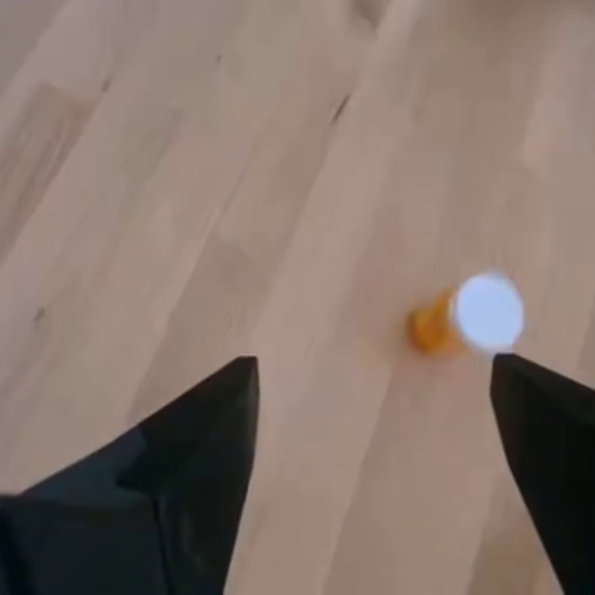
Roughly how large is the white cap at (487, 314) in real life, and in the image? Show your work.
Physical size ≈ 4.6 cm
Opposite edges: (487, 273), (487, 352)
Apparent size = 352 - 273 = 79 px
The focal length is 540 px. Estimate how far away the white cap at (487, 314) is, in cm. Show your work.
Distance from the camera = focal length * physical size / apparent size = 540 * 4.6 / 79 = 31.4 cm
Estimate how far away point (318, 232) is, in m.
0.35
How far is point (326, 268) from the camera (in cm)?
35.1
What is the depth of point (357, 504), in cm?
32.6
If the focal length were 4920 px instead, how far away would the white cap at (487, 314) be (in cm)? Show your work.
Distance from the camera = focal length * physical size / apparent size = 4920 * 4.6 / 79 = 286.5 cm
